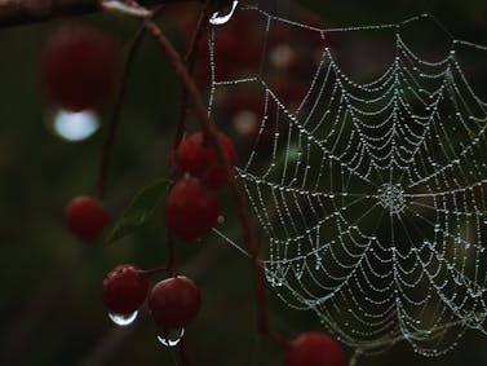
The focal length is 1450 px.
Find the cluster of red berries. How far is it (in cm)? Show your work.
Position in the image: (198, 186)
Endpoints: (182, 239), (218, 133)
Size in pixels = sqrt((218 - 182)**2 + (239 - 133)**2) = 112 px
True size ~ 1.8 cm
Distance from the camera = focal length * true size / size in pixels = 1450 * 1.8 / 112 = 23.3 cm
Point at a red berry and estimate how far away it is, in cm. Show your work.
Position in the image: (79, 67)
Endpoints: (76, 26), (83, 109)
Size in pixels = sqrt((83 - 76)**2 + (109 - 26)**2) = 83 px
True size ~ 1.1 cm
Distance from the camera = focal length * true size / size in pixels = 1450 * 1.1 / 83 = 19.2 cm
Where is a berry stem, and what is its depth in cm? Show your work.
Position in the image: (229, 175)
Endpoints: (149, 17), (286, 345)
Size in pixels = sqrt((286 - 149)**2 + (345 - 17)**2) = 355 px
True size ~ 5.0 cm
Distance from the camera = focal length * true size / size in pixels = 1450 * 5.0 / 355 = 20.4 cm
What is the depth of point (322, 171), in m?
0.37
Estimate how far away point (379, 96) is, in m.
0.36
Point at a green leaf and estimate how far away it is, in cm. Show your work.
Position in the image: (138, 210)
Endpoints: (107, 243), (167, 180)
Size in pixels = sqrt((167 - 107)**2 + (243 - 180)**2) = 87 px
True size ~ 1.5 cm
Distance from the camera = focal length * true size / size in pixels = 1450 * 1.5 / 87 = 25.0 cm
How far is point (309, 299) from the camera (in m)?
0.35
